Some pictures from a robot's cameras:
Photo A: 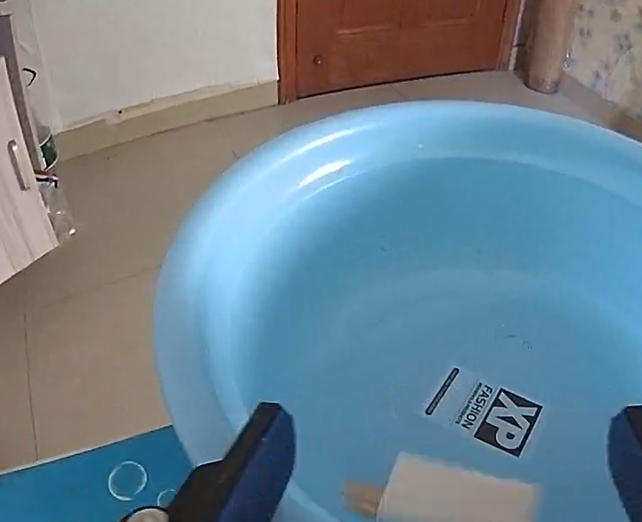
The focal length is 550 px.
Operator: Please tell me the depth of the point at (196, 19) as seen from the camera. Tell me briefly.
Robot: Close to 139 cm.
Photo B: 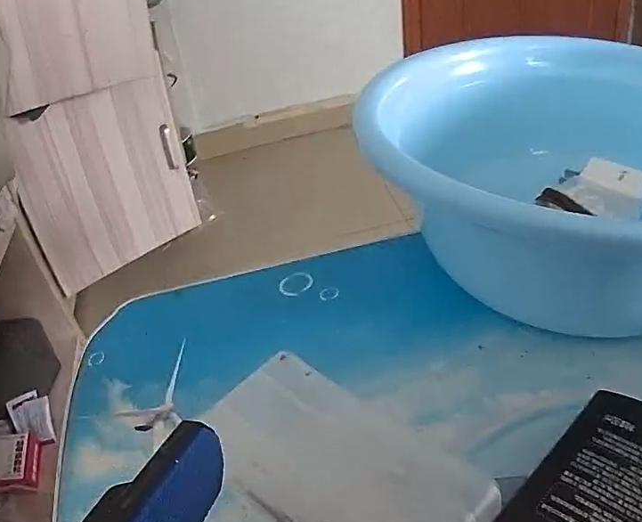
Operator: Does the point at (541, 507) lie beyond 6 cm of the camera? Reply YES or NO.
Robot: YES.
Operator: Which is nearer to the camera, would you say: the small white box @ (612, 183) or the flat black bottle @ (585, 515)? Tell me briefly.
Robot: Looks like the flat black bottle.
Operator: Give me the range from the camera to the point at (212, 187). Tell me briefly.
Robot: The depth is 155 cm.
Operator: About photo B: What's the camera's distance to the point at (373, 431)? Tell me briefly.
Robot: The camera is 19 cm from the point at (373, 431).
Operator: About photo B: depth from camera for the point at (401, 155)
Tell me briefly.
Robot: Its depth is about 22 cm.
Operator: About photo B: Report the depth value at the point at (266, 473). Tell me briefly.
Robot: Roughly 19 cm from the viewpoint.
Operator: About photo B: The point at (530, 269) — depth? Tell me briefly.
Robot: I'd estimate 21 cm.
